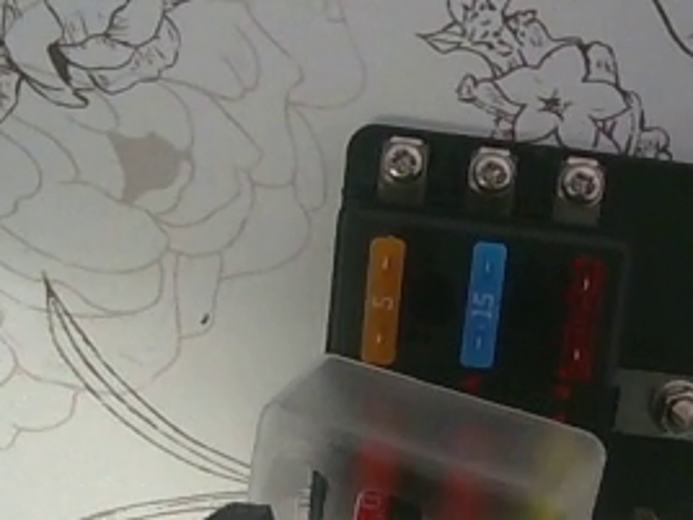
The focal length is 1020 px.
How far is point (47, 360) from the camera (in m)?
0.183
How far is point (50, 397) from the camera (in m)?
0.184
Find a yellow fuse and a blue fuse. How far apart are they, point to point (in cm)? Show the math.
Yellow fuse: pixel (381, 332), depth ~ 16.8 cm
Blue fuse: pixel (484, 311), depth ~ 16.8 cm
Offset across the image ~ 1.7 cm
Depth offset = 16.8 - 16.8 = 0.0 cm
Total distance = sqrt(offset across the image**2 + depth offset**2) = sqrt(1.7**2 + 0.0**2) = 1.7 cm
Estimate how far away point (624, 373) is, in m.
0.182
